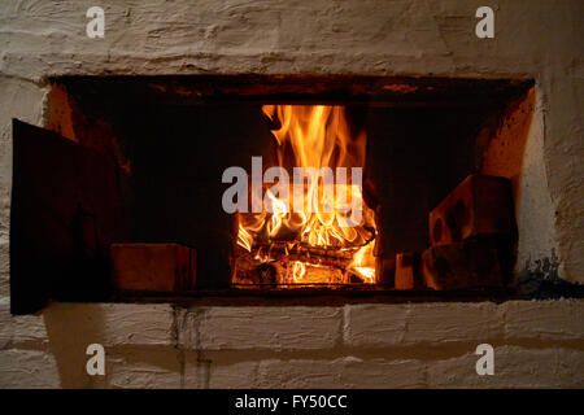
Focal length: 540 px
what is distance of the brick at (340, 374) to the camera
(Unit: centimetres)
Approximately 74.4 centimetres
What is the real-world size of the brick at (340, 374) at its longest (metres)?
Approximately 0.226 metres
